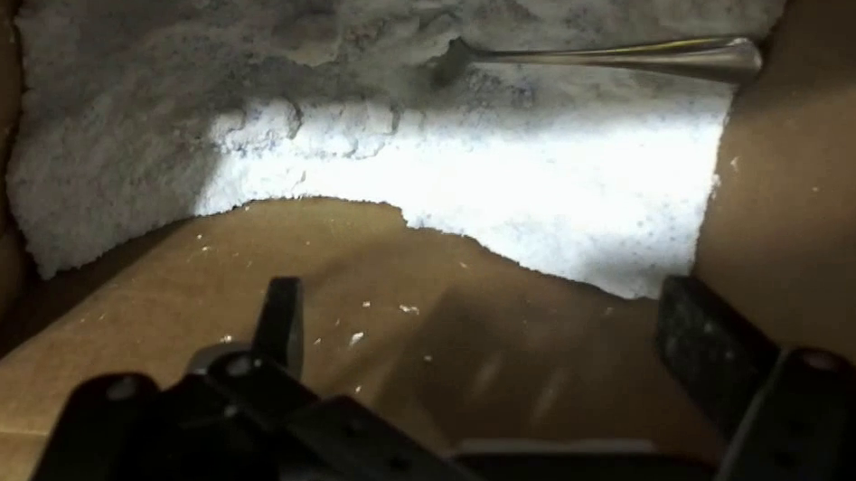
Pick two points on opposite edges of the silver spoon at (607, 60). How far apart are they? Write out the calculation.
Physical size ≈ 13.1 cm
Edges: (434, 62), (761, 59)
Size in pixels = sqrt((761 - 434)^2 + (62 - 59)^2) = 327 px
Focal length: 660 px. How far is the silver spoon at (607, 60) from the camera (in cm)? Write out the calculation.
Distance from the camera = focal length * physical size / size in pixels = 660 * 13.1 / 327 = 26.4 cm
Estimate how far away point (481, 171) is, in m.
0.324
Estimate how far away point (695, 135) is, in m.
0.275
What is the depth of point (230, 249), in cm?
31.4
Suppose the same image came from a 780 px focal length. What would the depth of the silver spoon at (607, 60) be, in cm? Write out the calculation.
Distance from the camera = focal length * physical size / size in pixels = 780 * 13.1 / 327 = 31.2 cm
